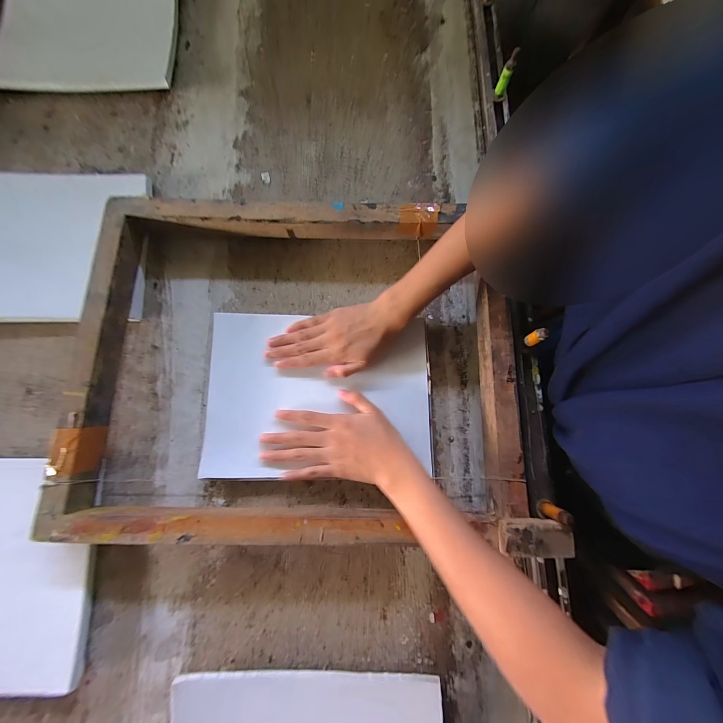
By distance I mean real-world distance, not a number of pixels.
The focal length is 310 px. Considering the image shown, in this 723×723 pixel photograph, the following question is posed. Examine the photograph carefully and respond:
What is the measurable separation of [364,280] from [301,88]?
1.081 ft

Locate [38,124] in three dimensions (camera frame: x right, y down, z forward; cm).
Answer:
(-49.0, -36.0, 47.3)

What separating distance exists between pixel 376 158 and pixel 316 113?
0.394 ft

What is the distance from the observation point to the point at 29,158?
46.3 cm

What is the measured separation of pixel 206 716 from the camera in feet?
1.02

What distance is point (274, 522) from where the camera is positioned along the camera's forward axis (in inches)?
12.56

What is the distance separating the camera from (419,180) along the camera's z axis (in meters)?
0.46

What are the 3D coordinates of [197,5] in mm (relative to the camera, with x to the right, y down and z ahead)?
(-271, -589, 516)

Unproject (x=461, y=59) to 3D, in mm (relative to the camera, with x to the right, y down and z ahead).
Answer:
(166, -501, 519)

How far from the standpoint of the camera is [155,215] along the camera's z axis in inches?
15.59

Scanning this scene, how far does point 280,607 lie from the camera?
0.35m

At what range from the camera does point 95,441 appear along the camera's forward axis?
1.155 ft

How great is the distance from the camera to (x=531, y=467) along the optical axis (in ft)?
1.15

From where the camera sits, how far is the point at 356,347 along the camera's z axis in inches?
14.57

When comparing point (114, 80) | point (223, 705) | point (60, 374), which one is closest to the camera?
point (223, 705)

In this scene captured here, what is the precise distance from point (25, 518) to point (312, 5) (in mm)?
874

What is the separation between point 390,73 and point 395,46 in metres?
0.05

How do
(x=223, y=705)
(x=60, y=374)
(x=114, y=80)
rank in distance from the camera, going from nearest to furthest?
1. (x=223, y=705)
2. (x=60, y=374)
3. (x=114, y=80)

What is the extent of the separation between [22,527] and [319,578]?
1.124ft

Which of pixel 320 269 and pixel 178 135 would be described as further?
pixel 178 135

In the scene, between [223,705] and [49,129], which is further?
[49,129]

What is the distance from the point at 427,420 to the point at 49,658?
470mm
